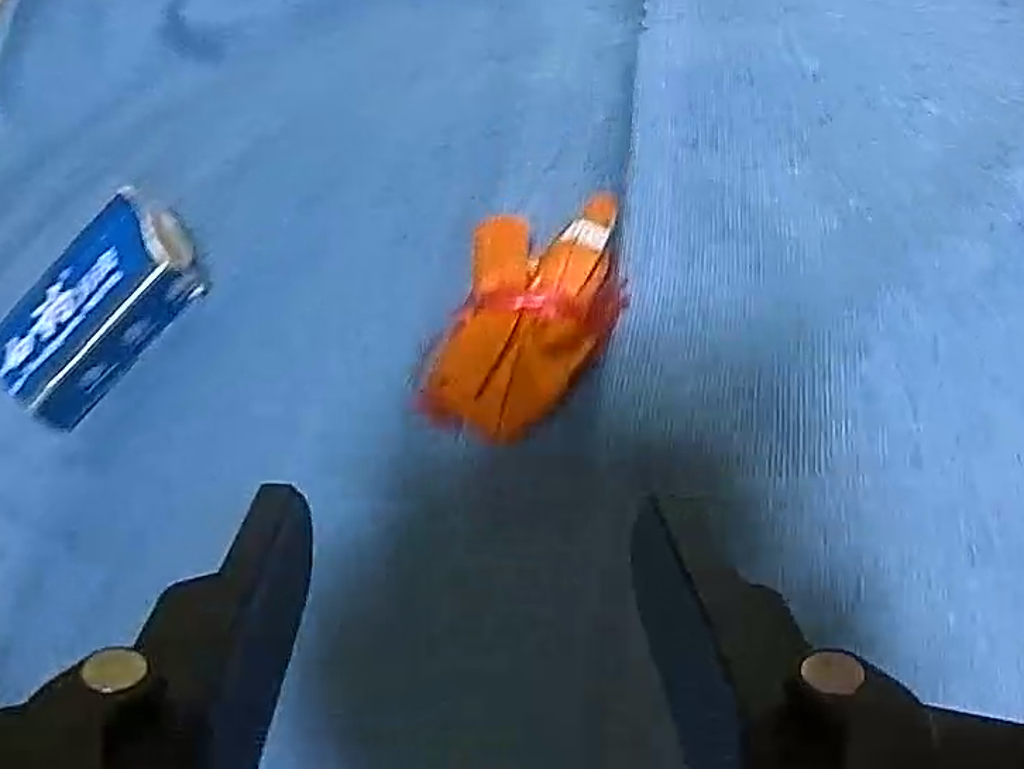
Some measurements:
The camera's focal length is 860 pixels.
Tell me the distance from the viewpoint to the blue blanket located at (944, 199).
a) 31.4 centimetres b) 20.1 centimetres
b
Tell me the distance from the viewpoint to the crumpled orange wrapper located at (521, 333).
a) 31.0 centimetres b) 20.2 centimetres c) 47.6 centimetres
b
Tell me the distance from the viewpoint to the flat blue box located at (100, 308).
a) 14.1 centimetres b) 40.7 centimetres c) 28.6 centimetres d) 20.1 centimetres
c
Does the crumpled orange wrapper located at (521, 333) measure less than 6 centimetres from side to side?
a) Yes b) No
a
